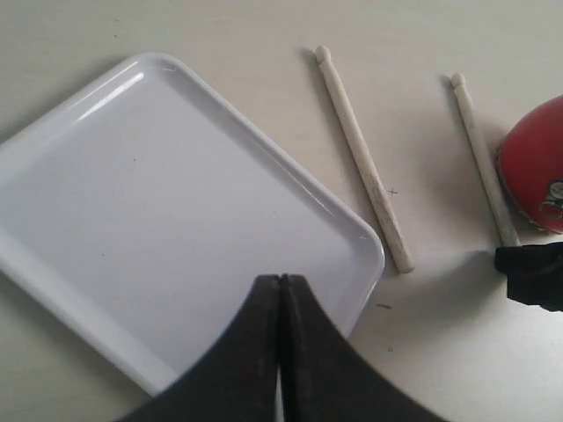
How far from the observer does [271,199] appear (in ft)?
1.136

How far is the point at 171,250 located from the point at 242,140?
0.357 feet

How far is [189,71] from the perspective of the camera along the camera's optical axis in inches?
13.97

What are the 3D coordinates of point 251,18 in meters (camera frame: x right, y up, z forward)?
(-0.027, 0.164, 0.413)

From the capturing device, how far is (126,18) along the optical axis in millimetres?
362

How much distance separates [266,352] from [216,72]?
32.9cm

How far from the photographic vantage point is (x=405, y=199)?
0.400 meters

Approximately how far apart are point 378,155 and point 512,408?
9.40 inches

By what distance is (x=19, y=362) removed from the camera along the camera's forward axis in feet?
0.810

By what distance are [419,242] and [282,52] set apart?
21.6cm

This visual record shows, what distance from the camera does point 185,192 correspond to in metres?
0.322

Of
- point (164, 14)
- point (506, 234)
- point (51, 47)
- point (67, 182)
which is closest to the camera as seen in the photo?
point (67, 182)

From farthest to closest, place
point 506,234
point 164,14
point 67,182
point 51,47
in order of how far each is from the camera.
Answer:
1. point 506,234
2. point 164,14
3. point 51,47
4. point 67,182

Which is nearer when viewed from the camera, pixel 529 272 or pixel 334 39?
pixel 529 272

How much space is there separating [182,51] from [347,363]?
13.52 inches

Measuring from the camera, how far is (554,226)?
1.373 feet

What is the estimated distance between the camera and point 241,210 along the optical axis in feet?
1.091

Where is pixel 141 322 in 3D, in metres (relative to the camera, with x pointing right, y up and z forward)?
(-0.088, -0.083, 0.277)

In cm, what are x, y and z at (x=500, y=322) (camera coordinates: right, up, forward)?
(19.5, -11.6, 38.7)

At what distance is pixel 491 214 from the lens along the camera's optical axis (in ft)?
1.421

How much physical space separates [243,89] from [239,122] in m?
0.040

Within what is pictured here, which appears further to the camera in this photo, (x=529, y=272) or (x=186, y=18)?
(x=186, y=18)
